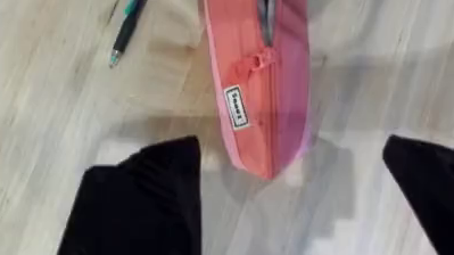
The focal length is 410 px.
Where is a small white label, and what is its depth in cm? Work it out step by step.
Position in the image: (233, 96)
Endpoints: (231, 86), (241, 127)
Span in the image = √((241 - 231)² + (127 - 86)²) = 42 px
Actual span ≈ 3.5 cm
Distance from the camera = focal length · actual span / span in the image = 410 · 3.5 / 42 = 34.2 cm
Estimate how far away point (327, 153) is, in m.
0.392
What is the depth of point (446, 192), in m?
0.141
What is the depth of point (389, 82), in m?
0.399
